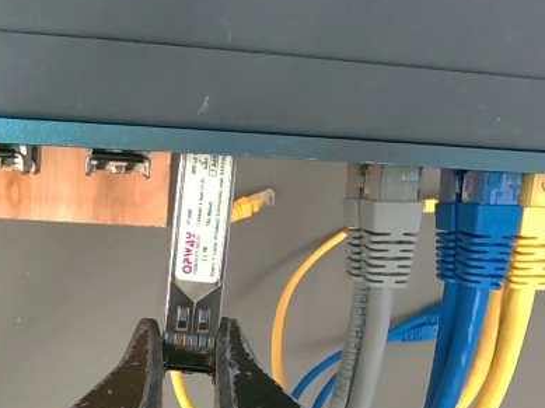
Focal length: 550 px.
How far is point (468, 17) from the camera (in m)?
0.12
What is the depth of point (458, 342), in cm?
14.9
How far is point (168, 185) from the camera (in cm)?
39.5
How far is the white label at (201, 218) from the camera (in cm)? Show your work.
Actual span ~ 1.1 cm
Edges: (180, 217), (228, 220)
Apparent span = sqrt((228 - 180)**2 + (220 - 217)**2) = 48 px
Depth = focal length * actual span / apparent span = 550 * 1.1 / 48 = 12.6 cm
